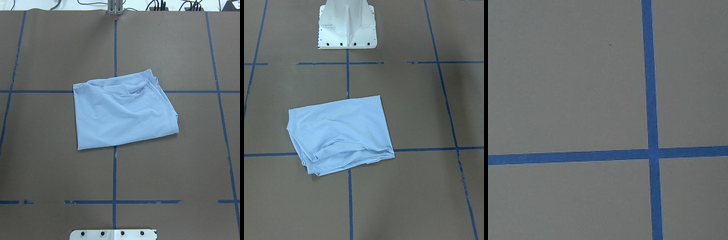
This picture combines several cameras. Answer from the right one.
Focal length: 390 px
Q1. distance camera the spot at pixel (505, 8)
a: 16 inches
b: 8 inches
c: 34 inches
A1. a

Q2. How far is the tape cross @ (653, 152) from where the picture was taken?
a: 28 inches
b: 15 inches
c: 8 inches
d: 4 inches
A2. b

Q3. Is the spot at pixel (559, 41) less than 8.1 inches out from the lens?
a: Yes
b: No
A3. b

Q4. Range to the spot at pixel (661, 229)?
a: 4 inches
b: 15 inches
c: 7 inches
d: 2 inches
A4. b

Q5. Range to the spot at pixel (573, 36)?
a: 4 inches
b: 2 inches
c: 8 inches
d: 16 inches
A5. d

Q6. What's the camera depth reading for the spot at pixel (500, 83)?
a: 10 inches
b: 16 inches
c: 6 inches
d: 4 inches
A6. b

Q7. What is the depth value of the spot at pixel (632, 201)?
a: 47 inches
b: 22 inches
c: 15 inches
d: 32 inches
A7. c

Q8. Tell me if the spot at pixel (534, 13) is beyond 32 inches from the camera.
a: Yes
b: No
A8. b

